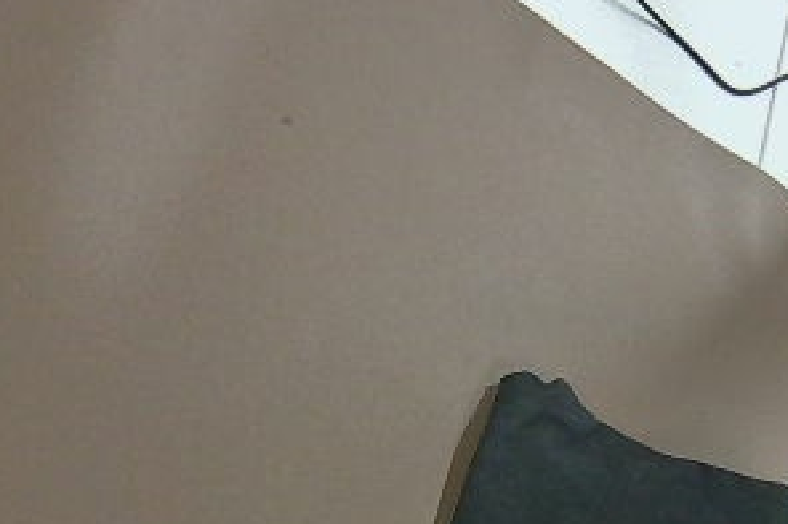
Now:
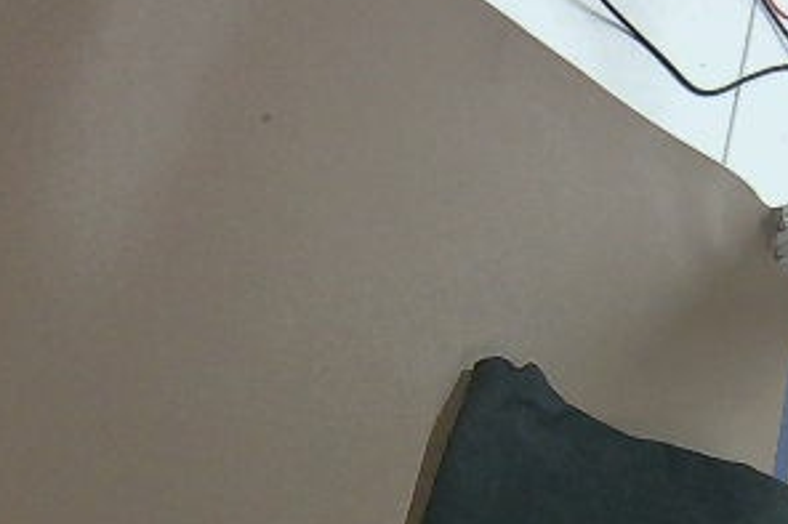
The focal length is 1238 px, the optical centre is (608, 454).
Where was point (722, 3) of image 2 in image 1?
[760, 0]
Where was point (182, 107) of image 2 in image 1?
[198, 111]
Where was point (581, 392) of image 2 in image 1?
[612, 408]
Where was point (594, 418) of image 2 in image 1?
[626, 436]
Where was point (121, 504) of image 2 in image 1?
out of view
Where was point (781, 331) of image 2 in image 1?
out of view
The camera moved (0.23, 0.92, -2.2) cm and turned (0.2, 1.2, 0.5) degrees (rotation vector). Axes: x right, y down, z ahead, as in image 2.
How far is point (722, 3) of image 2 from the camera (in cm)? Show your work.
Same point in image 1: (760, 0)
Lens distortion: small
With the camera's turn undone = (760, 0) rotated by (-0.2, -1.2, -0.5) degrees = (730, 5)
Disparity in x = 730 - 722 = 8 px, too small to triangulate
Depth ≈ 82.4 cm
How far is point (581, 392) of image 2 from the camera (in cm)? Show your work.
Same point in image 1: (612, 408)
Lens distortion: small
With the camera's turn undone = (612, 408) rotated by (-0.2, -1.2, -0.5) degrees = (586, 412)
Disparity in y = 412 - 392 = 20 px
Pixels from centre = 412 - 454 = -42 px
Depth = (focal length × move down - pixels from centre × move ahead) / disparity = (1238 × 0.92 - (-42) × (-2.2)) / 20 = (1138.96 - 92.4) / 20 = 1046.56 / 20 = 52.3 cm
